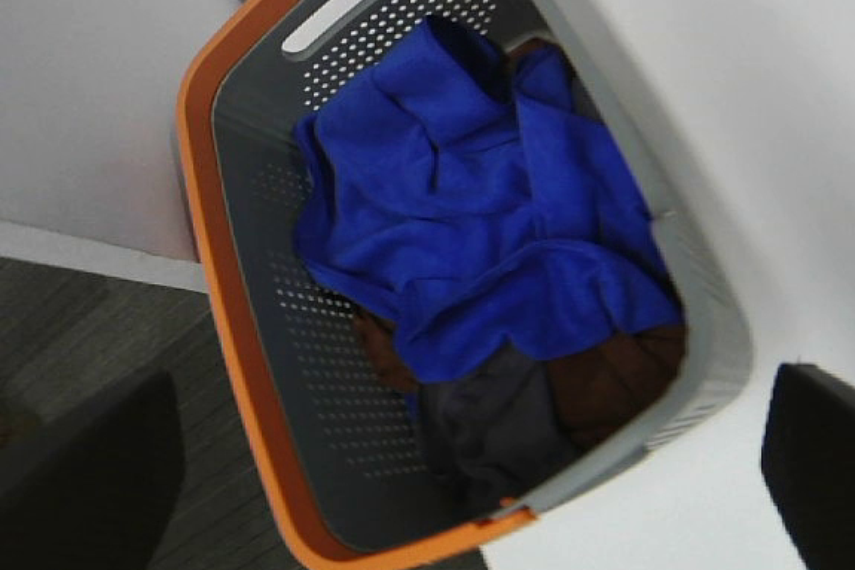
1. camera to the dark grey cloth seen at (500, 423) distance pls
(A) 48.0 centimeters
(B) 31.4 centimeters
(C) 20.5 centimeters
(A) 48.0 centimeters
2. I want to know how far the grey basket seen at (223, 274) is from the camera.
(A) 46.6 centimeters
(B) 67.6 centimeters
(A) 46.6 centimeters
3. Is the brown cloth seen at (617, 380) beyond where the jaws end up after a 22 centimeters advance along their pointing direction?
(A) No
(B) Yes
(B) Yes
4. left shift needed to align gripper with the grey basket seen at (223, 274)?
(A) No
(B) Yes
(B) Yes
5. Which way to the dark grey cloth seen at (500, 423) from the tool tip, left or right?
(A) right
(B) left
(A) right
